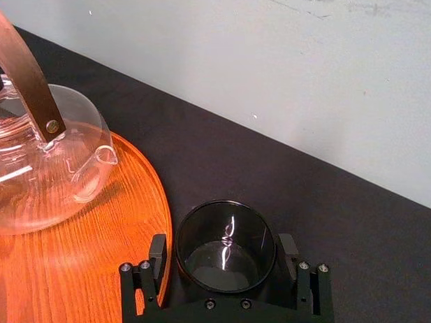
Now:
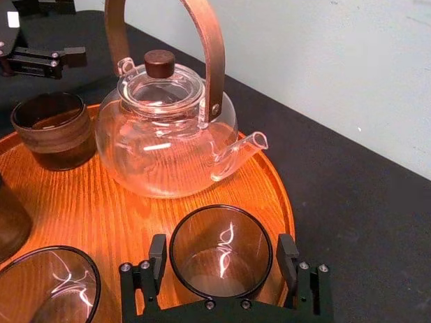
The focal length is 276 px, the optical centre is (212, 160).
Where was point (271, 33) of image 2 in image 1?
[153, 24]
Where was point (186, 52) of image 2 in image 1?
[79, 51]
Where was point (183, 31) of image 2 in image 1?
[71, 28]
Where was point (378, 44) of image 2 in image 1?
[249, 28]
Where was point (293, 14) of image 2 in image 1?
[167, 2]
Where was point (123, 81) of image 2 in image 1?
out of view
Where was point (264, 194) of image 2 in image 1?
[149, 204]
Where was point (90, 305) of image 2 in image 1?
out of view
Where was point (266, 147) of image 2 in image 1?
[114, 162]
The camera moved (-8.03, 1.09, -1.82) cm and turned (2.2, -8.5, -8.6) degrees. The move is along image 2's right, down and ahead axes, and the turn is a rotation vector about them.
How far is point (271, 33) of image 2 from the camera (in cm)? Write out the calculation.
Same point in image 1: (153, 24)
Lens distortion: small
Without the rotation = (153, 24) rotated by (-2.2, 8.5, 8.6) degrees = (215, 35)
Parallax in x = 215 − 271 = -56 px
Pixels from centre = 215 − 212 = 3 px
Depth = (focal length × move right − pixels from centre × move ahead) / parallax = (276 × (-8.03) − 3 × (-1.82)) / (-56) = (-2216.28 − (-5.46)) / (-56) = -2210.82 / (-56) = 39.5 cm
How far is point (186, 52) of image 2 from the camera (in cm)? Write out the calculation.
Same point in image 1: (79, 51)
Lens distortion: small
Without the rotation = (79, 51) rotated by (-2.2, 8.5, 8.6) degrees = (143, 54)
Parallax in x = 143 − 186 = -43 px
Pixels from centre = 143 − 212 = -69 px
Depth = (focal length × move right − pixels from centre × move ahead) / parallax = (276 × (-8.03) − (-69) × (-1.82)) / (-43) = (-2216.28 − 125.58) / (-43) = -2341.86 / (-43) = 54.5 cm
